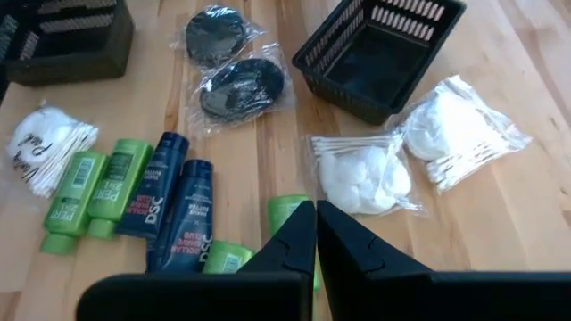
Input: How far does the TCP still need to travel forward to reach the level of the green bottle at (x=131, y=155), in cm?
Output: 16.8 cm
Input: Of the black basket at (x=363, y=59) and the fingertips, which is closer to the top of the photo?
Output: The black basket at (x=363, y=59)
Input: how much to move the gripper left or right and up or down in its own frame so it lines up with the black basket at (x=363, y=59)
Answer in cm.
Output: 7.2 cm to the right and 4.8 cm up
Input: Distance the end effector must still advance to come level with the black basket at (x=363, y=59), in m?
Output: 0.258 m
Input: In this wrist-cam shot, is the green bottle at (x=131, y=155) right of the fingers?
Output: No
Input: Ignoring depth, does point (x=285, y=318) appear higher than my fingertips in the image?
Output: No
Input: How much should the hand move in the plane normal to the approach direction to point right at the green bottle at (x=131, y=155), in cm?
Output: 16.6 cm to the left and 3.8 cm down
